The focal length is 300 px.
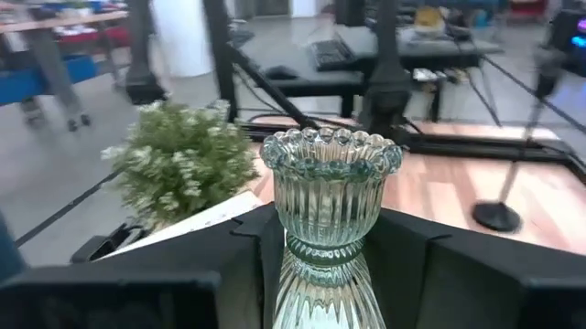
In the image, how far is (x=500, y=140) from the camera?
667 millimetres

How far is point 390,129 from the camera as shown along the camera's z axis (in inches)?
26.32

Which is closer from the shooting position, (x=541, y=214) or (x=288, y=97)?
(x=541, y=214)

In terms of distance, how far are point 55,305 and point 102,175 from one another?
264.3 centimetres

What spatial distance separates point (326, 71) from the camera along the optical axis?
1.052 metres

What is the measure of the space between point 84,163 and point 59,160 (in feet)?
0.922

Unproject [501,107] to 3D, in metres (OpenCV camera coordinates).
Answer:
(2.188, -0.613, 3.089)

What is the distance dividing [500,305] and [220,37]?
0.688 metres

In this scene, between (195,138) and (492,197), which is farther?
(492,197)

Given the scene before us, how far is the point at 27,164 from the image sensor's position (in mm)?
2465

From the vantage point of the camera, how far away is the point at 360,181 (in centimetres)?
7.5

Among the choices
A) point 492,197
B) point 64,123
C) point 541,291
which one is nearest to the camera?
point 541,291

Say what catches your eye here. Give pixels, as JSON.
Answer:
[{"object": "pale ribbed glass candle holder", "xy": [331, 186]}]

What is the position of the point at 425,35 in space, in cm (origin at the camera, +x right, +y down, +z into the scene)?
(50.4, -49.8, 112.3)

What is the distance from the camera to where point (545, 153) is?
608mm

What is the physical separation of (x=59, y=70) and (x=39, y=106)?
0.532 m

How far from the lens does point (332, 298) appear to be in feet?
0.283

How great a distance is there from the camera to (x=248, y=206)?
0.286 meters
